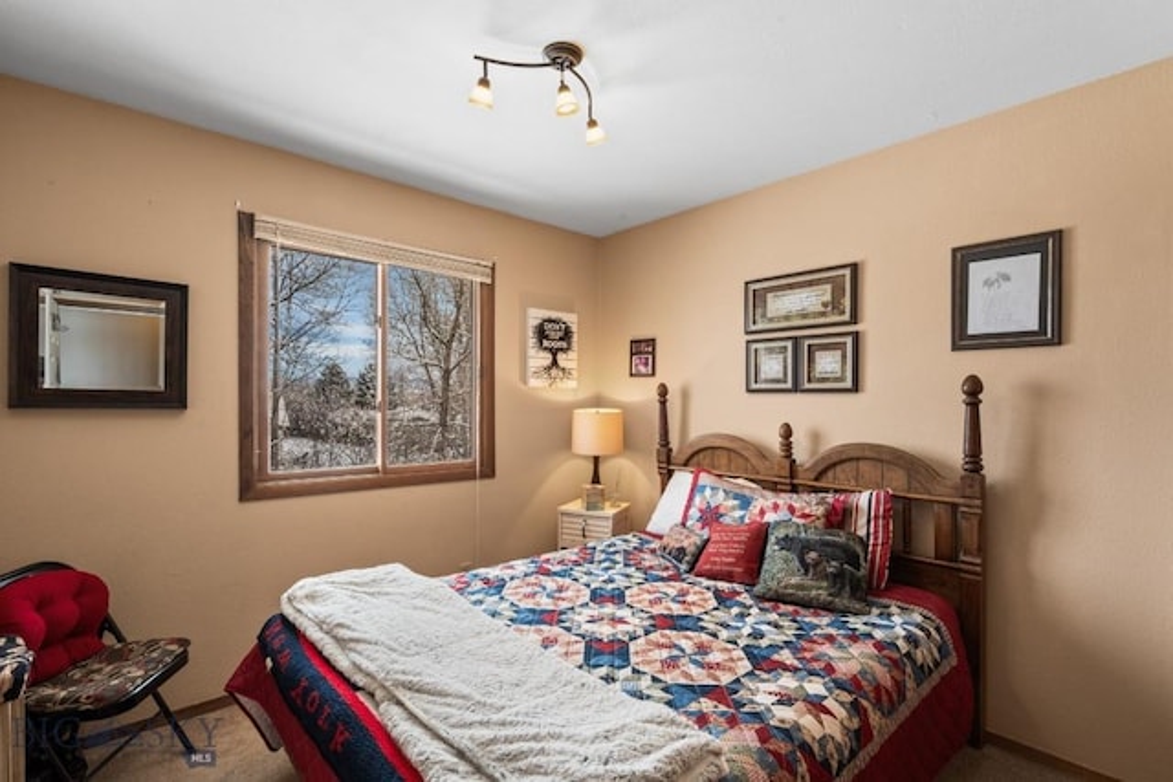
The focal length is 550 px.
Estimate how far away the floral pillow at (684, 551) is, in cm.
261.3
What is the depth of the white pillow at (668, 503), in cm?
315.5
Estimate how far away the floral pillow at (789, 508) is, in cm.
247.1
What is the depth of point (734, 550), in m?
2.373
